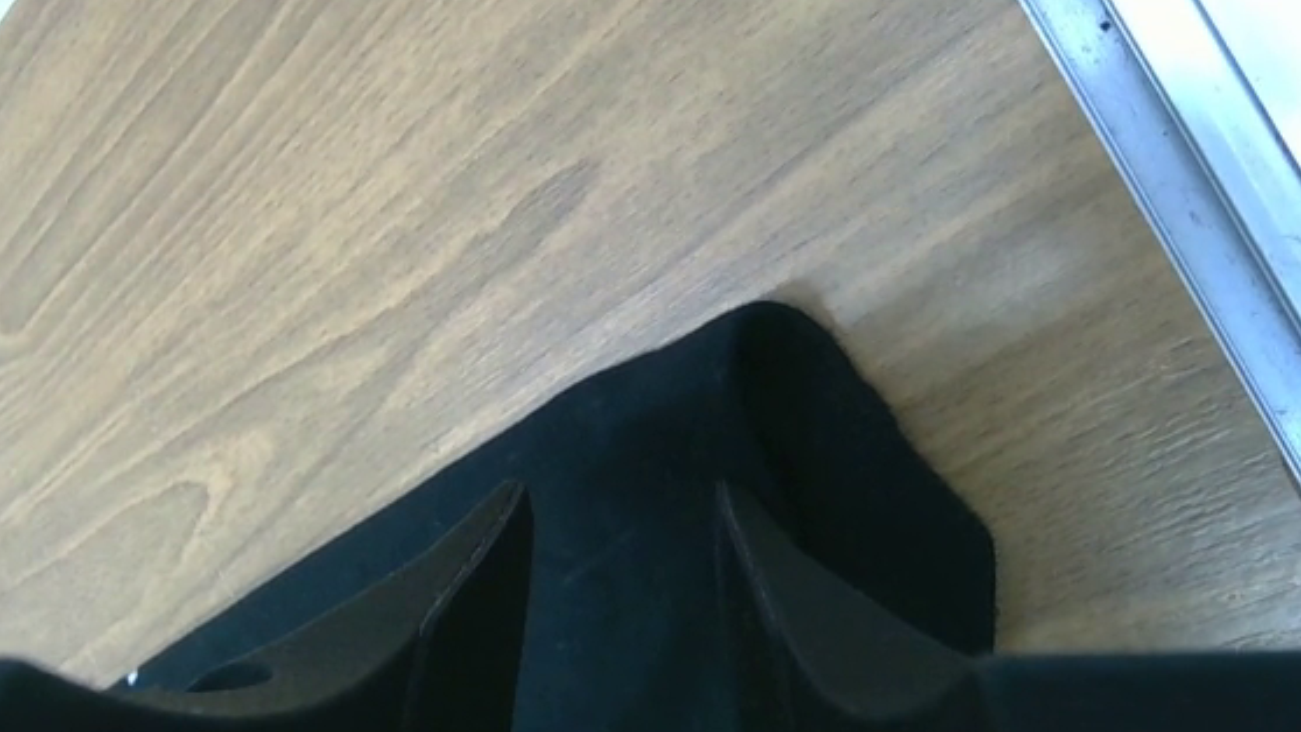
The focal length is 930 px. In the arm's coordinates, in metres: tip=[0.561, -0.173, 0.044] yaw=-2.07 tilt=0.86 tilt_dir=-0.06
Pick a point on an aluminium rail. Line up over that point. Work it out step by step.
Aluminium rail: pixel (1162, 122)
Spot straight below the gripper: (659, 483)
Offset right in the image ≈ 0.077 m
Offset up in the image ≈ 0.060 m
Image right, in the arm's axes = (cos(yaw), sin(yaw)) = (cos(-2.07), sin(-2.07)) = (-0.479, -0.878)
Image up, in the arm's axes = (-sin(yaw), cos(yaw)) = (0.878, -0.479)
Move = offset right × image right + offset up × image up = 0.077 × (-0.479, -0.878) + 0.060 × (0.878, -0.479) = (0.016, -0.096) m
Goal = tip + move = (0.561, -0.173) + (0.016, -0.096) = (0.577, -0.269) m
Distance to move = √(0.016² + (-0.096)²) = 0.097 m
Lined up to begin with (within 0.02 m)? 0.097 ≥ 0.02, so no
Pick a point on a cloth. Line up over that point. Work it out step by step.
Cloth: pixel (859, 472)
Spot straight below the gripper: (659, 483)
Offset right in the image ≈ 0.035 m
Offset up in the image ≈ 0.004 m
Image right, in the arm's axes = (cos(yaw), sin(yaw)) = (cos(-2.07), sin(-2.07)) = (-0.479, -0.878)
Image up, in the arm's axes = (-sin(yaw), cos(yaw)) = (0.878, -0.479)
Move = offset right × image right + offset up × image up = 0.035 × (-0.479, -0.878) + 0.004 × (0.878, -0.479) = (-0.013, -0.033) m
Goal = tip + move = (0.561, -0.173) + (-0.013, -0.033) = (0.548, -0.206) m
Distance to move = √((-0.013)² + (-0.033)²) = 0.035 m
Lined up to begin with (within 0.02 m)? 0.035 ≥ 0.02, so no
